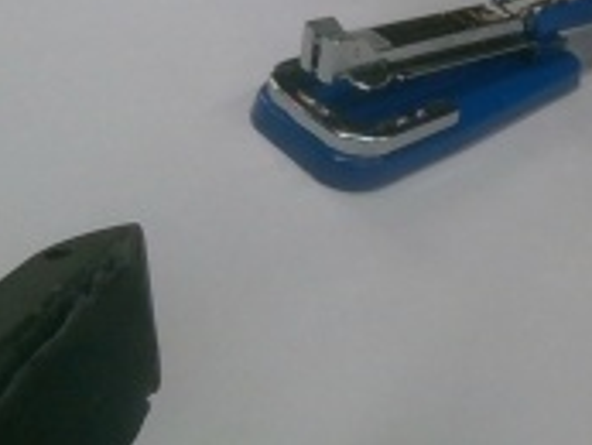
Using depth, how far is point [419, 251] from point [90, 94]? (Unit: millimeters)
122 millimeters
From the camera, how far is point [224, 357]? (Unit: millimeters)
178 millimeters
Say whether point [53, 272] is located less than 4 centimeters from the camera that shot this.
No
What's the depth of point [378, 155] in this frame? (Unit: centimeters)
22.6 centimeters
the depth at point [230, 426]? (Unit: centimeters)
16.4 centimeters
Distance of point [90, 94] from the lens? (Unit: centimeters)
25.4 centimeters
